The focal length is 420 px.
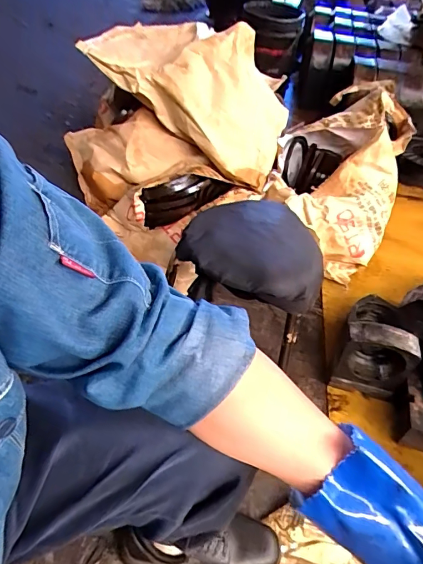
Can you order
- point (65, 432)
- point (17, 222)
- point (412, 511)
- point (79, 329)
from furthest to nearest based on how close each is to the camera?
1. point (65, 432)
2. point (412, 511)
3. point (79, 329)
4. point (17, 222)

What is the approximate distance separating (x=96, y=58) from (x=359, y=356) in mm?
1030

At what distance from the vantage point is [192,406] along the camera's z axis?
1.122 ft

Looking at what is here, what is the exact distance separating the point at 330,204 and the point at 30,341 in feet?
3.529

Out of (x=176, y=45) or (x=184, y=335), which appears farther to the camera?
(x=176, y=45)

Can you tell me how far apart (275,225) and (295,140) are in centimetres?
70.3

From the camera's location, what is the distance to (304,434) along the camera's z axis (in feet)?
1.149

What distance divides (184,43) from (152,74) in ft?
0.707

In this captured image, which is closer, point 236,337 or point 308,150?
point 236,337

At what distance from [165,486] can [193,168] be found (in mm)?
1023

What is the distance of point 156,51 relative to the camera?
4.064 ft

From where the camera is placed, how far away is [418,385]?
910mm

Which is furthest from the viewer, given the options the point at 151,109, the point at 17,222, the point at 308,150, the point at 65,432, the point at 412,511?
the point at 308,150

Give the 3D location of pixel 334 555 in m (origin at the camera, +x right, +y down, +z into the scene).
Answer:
(0.210, 0.467, 0.720)

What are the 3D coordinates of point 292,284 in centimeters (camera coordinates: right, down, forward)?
(15.5, 0.5, 81.0)

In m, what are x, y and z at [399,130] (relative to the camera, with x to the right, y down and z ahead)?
(0.767, -0.619, 1.717)

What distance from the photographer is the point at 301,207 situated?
1.219 m

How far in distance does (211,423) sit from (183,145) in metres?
1.063

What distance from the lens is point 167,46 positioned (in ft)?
4.133

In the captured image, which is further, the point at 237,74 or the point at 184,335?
the point at 237,74

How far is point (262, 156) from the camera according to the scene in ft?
4.175

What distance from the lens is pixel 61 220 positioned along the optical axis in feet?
0.870

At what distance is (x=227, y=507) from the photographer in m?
0.411
